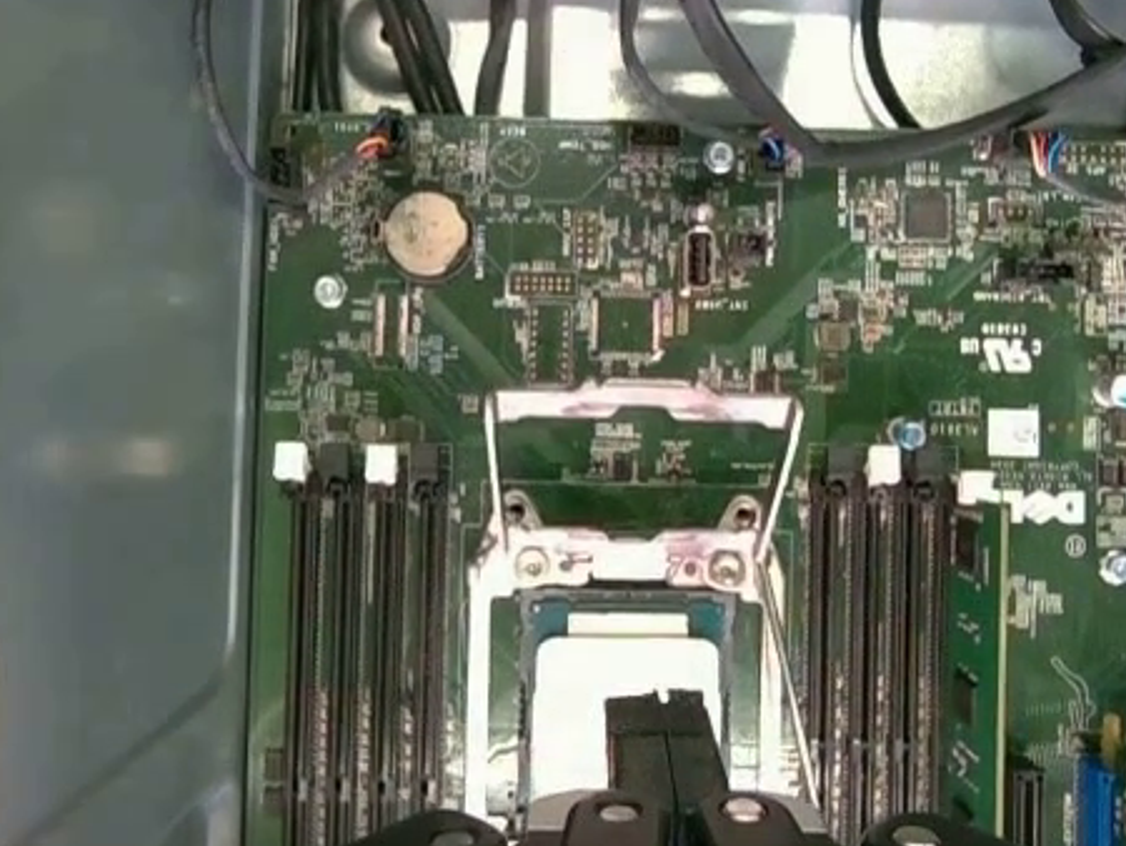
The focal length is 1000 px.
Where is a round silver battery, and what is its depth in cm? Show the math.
Pixel: (426, 236)
Endpoints: (400, 269), (451, 197)
Size in the image = √((451 − 400)² + (269 − 197)²) = 88 px
Physical size ≈ 2.1 cm
Depth = focal length × physical size / size in the image = 1000 × 2.1 / 88 = 23.9 cm
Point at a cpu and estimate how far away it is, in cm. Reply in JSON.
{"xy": [571, 727], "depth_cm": 22.9}
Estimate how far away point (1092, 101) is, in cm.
25.9
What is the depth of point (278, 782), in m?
0.23
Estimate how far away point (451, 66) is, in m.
0.26
